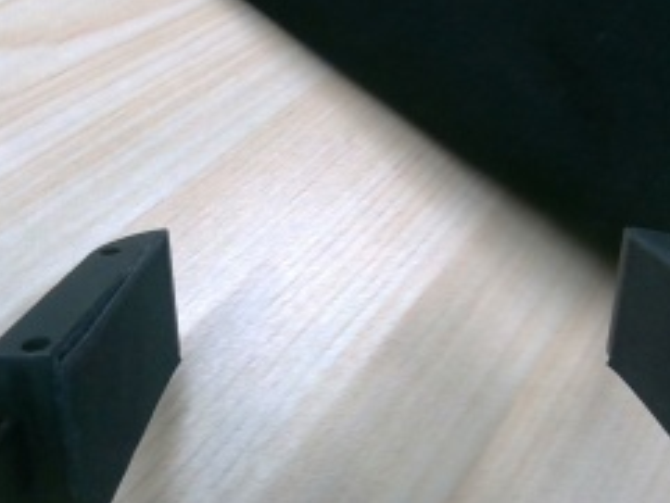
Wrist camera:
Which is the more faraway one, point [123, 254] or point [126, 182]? point [126, 182]
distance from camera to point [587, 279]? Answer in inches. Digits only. 5.7
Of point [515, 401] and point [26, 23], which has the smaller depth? point [515, 401]
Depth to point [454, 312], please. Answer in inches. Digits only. 5.3
